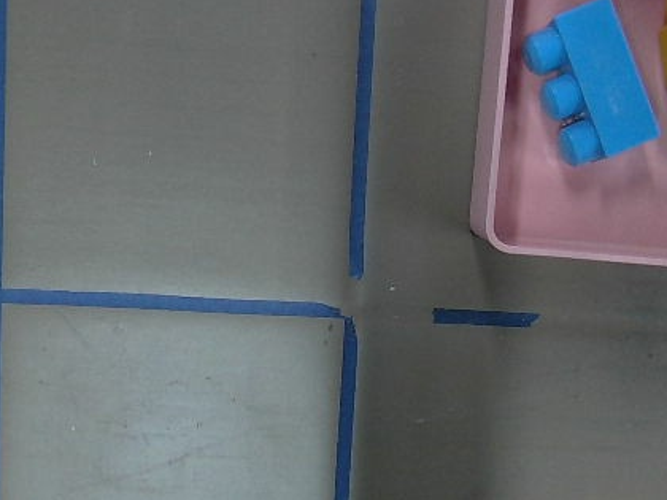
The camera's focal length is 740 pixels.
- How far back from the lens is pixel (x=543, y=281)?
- 19.8 in
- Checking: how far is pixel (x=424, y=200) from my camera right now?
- 19.8 in
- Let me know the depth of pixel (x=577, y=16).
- 18.4 in
